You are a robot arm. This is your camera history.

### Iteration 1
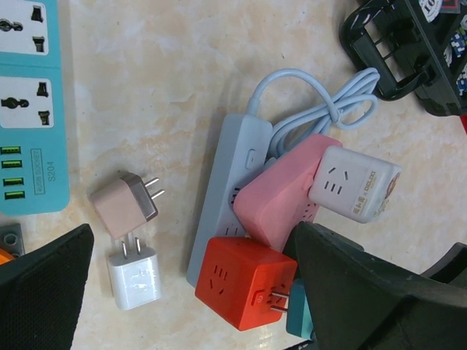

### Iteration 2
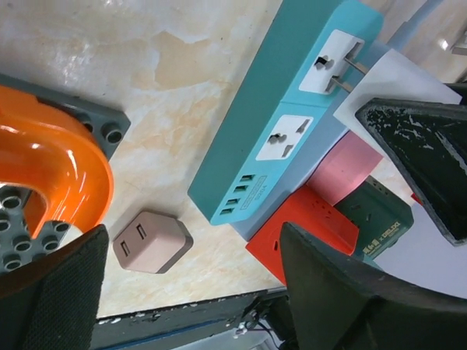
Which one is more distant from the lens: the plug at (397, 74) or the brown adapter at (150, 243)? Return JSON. {"value": "brown adapter"}
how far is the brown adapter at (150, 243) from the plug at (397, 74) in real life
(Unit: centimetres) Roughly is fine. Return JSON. {"value_cm": 17}
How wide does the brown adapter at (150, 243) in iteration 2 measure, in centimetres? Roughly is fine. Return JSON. {"value_cm": 5}
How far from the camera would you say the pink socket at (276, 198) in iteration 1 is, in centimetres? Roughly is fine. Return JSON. {"value_cm": 29}
